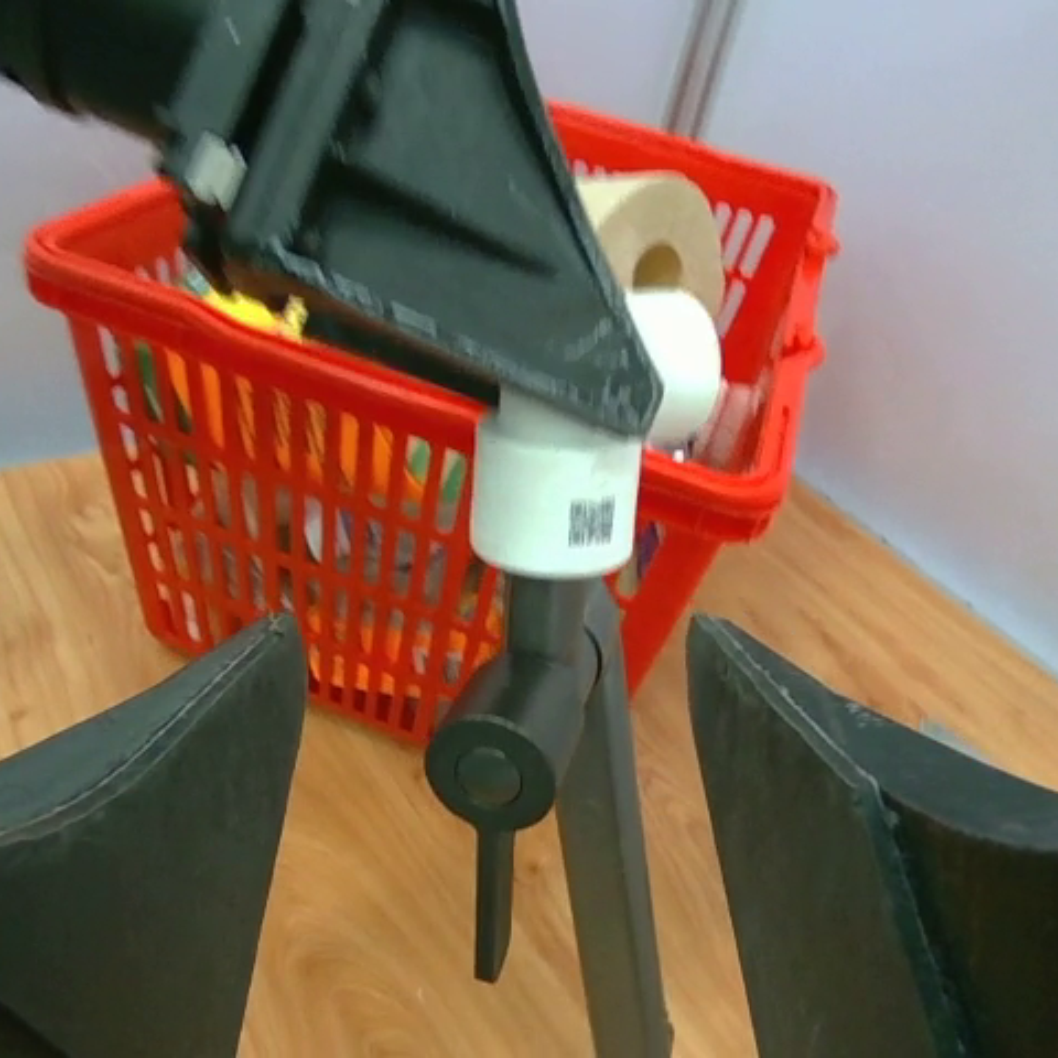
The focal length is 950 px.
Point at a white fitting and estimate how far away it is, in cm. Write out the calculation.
Pixel: (673, 320)
Edges: (668, 289), (692, 437)
Size in pixels = √((692 − 668)² + (437 − 289)²) = 150 px
Physical size ≈ 3.2 cm
Depth = focal length × physical size / size in pixels = 950 × 3.2 / 150 = 20.3 cm
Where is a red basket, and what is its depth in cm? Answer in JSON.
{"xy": [270, 530], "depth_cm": 42.9}
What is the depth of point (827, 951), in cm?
8.6
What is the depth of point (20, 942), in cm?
6.2
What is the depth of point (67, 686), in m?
0.499
